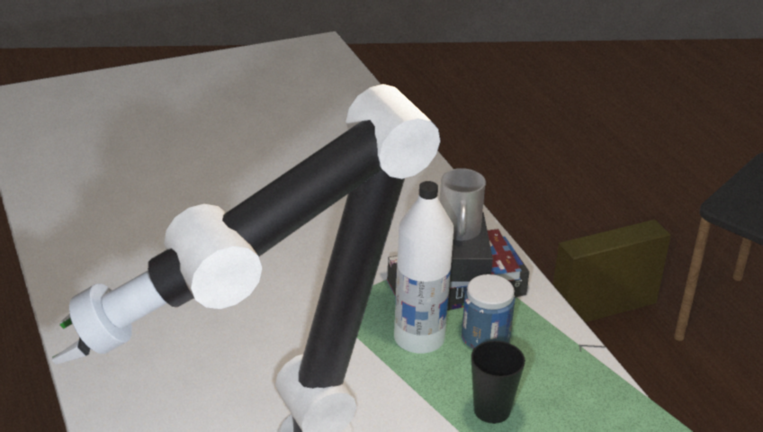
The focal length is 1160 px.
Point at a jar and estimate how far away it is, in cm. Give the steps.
Pixel: (488, 310)
Opposite edges: (463, 310), (512, 314)
Size in pixels = √((512 - 463)² + (314 - 310)²) = 49 px
Real size ≈ 8.2 cm
Distance from the camera = focal length × real size / size in pixels = 1160 × 8.2 / 49 = 194.1 cm
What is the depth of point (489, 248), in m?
1.999
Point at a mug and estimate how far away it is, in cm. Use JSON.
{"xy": [463, 202], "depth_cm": 195.9}
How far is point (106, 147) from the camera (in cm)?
246.7
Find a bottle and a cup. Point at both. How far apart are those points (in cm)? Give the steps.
Bottle: pixel (423, 273), depth ≈ 186.4 cm
Cup: pixel (495, 389), depth ≈ 177.8 cm
Offset in the image plane ≈ 20.4 cm
Depth offset = 186.4 - 177.8 = 8.6 cm
Distance = √(offset in the image plane² + depth offset²) = √(20.4² + 8.6²) = 22.1 cm
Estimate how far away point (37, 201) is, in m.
2.297
